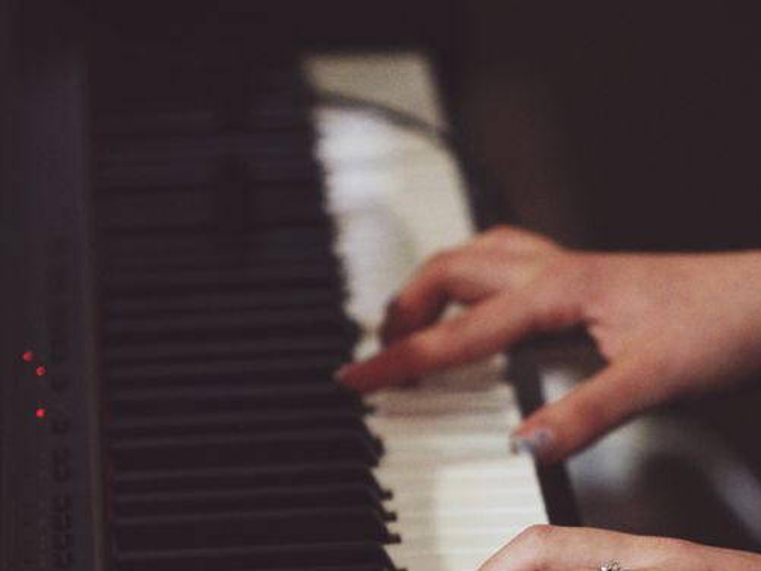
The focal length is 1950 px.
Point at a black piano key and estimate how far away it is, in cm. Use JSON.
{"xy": [252, 527], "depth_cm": 65.7}
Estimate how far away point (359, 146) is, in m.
0.833
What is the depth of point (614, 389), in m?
0.717
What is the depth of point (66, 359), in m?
0.693
